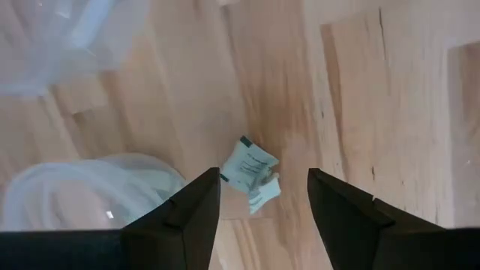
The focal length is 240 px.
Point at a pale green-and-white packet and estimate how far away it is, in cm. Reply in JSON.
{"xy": [251, 174], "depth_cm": 13.2}
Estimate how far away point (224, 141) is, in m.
0.132
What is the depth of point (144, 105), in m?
0.140
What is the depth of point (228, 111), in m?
0.127
